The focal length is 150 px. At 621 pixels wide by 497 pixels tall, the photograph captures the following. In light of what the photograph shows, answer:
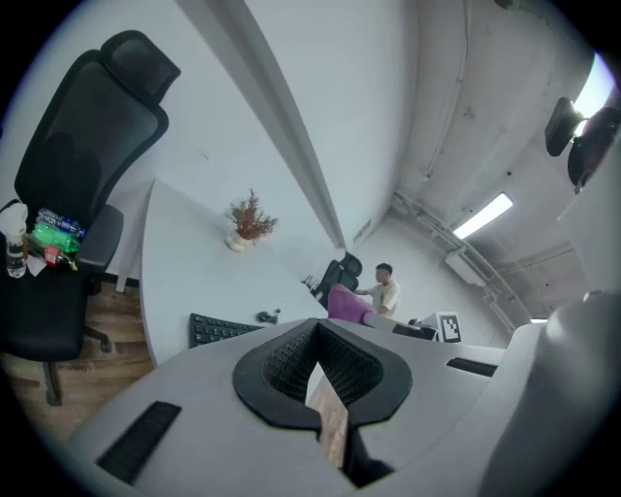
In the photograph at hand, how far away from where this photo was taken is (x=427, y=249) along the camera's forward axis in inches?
115.39

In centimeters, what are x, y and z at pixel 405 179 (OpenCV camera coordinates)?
(162.7, -123.8, 225.1)

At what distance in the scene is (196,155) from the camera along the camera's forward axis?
1.726 ft

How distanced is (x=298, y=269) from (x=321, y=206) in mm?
1071

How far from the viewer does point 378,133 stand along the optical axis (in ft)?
3.68

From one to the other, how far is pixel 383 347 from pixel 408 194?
3.21m

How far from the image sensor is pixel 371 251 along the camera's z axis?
3.32m

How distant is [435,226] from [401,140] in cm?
201.0

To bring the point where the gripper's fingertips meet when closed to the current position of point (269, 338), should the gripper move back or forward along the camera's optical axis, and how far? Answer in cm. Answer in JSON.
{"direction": "back", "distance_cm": 3.3}

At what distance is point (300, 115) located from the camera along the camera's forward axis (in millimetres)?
610

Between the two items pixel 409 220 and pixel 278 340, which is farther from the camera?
pixel 409 220

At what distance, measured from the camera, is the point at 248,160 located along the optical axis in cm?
74.0

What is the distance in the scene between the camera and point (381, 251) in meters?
3.25

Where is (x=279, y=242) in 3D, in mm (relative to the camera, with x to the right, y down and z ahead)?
(-352, -59, 1479)

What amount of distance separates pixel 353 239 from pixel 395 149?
1.66 metres

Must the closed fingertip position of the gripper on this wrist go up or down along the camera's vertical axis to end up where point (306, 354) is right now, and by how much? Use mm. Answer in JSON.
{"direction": "down", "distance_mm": 19}

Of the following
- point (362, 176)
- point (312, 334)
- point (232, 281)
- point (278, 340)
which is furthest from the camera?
point (362, 176)

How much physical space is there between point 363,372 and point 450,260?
3790 millimetres

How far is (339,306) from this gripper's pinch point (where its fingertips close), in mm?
181

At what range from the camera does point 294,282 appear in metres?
0.99

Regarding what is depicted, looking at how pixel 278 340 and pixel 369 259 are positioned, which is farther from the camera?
pixel 369 259

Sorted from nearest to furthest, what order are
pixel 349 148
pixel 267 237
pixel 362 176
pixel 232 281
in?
pixel 232 281 < pixel 349 148 < pixel 267 237 < pixel 362 176

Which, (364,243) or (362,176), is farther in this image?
(364,243)

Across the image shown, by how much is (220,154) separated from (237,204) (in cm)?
33.2

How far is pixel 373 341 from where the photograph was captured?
0.244 ft

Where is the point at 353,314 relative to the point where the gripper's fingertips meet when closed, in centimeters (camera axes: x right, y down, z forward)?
(6.4, 7.0, 14.1)

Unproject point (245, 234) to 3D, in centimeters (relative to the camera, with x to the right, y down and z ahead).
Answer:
(-32.1, -6.3, 64.2)
